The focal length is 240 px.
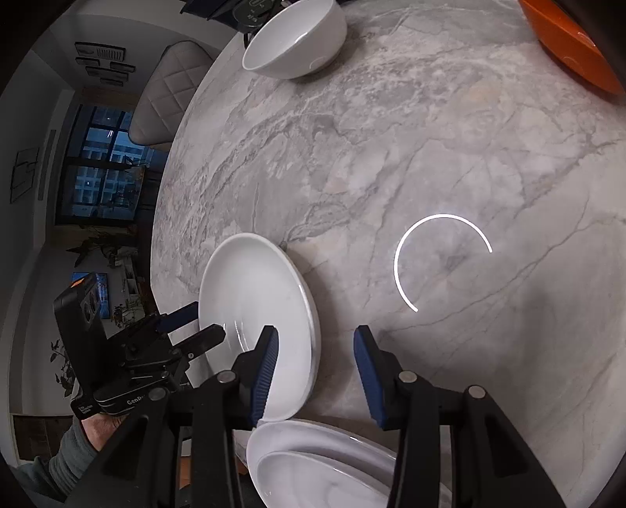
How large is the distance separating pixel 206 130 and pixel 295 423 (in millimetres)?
400

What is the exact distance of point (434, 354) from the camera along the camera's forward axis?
0.115m

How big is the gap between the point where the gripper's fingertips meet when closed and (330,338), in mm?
32

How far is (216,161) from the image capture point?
0.891 ft

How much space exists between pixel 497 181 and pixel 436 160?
0.038 meters

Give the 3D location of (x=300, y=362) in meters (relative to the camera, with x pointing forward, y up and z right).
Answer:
(0.160, -0.064, -0.010)

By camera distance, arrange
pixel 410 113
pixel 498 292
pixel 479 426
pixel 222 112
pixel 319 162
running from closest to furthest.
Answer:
pixel 479 426 → pixel 498 292 → pixel 410 113 → pixel 319 162 → pixel 222 112

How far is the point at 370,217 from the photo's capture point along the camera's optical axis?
0.142 metres

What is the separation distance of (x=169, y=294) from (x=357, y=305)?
0.357 meters

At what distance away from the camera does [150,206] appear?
2.901m

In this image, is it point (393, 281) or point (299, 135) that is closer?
point (393, 281)

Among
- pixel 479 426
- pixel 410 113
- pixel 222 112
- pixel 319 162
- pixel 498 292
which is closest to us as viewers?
pixel 479 426

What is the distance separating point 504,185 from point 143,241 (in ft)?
15.138

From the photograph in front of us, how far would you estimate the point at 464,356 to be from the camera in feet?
0.342

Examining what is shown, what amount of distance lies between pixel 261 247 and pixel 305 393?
0.104 meters

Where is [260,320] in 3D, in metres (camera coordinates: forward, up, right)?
(0.192, -0.041, -0.045)

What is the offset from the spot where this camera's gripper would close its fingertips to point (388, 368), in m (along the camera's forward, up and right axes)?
(-0.045, -0.001, 0.027)

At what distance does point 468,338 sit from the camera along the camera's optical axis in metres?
0.104

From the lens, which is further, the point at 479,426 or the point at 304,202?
the point at 304,202

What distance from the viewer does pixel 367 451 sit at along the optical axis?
0.371 ft

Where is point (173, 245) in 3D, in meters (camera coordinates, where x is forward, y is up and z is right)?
(0.355, 0.042, -0.238)

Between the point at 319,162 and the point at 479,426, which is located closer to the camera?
the point at 479,426

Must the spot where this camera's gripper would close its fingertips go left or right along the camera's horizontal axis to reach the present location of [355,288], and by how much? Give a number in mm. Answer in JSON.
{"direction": "right", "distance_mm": 24}

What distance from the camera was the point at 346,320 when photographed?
0.151 meters

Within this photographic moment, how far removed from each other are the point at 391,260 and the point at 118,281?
171.55 inches

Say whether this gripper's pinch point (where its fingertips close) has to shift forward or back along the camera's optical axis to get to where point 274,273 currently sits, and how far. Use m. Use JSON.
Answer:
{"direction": "forward", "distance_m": 0.049}

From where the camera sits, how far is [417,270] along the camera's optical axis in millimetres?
123
